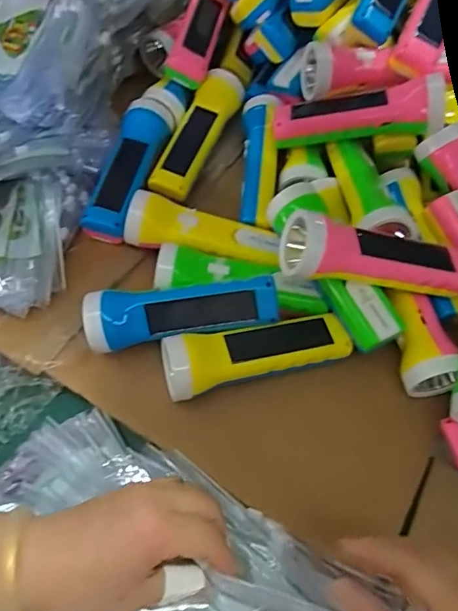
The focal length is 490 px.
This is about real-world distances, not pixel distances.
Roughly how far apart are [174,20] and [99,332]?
40.7 cm

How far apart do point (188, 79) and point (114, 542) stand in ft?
1.53

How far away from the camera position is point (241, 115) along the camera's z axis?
0.55 m

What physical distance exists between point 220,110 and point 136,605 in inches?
18.37

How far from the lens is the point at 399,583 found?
0.814 feet

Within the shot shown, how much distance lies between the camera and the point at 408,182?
482 mm

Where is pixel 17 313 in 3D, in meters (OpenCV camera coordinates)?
(-0.195, 0.008, 0.450)

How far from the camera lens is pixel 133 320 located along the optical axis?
41.9 centimetres

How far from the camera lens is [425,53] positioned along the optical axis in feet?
1.50

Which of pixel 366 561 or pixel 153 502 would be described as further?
pixel 153 502

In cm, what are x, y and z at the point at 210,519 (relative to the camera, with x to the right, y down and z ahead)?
(-1.2, 14.0, 31.8)

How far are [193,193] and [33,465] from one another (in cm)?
32.4

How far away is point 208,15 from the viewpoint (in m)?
0.57

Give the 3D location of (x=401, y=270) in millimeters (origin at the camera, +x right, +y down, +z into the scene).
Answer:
(141, -29, 397)

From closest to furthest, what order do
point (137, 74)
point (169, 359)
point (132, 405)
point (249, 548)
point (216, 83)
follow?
point (249, 548) < point (169, 359) < point (132, 405) < point (216, 83) < point (137, 74)

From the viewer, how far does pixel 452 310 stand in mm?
434

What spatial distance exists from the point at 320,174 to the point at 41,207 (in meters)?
0.28

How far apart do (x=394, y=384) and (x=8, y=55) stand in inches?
19.26

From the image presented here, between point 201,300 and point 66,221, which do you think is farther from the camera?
point 66,221

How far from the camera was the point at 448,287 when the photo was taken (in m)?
0.41

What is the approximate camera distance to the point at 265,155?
516 millimetres

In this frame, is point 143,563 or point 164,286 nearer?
point 143,563

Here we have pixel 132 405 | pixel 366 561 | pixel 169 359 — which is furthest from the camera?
pixel 132 405
